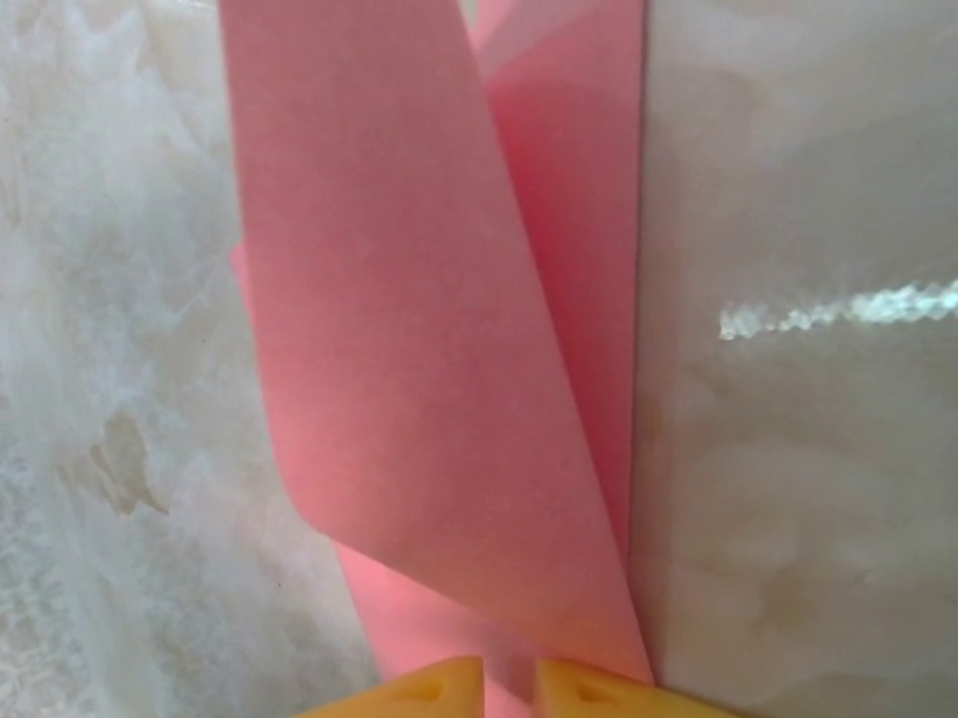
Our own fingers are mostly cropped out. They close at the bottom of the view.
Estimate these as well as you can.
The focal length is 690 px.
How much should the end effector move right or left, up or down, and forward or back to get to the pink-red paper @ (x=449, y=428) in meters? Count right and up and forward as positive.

[-0.008, +0.039, +0.001]

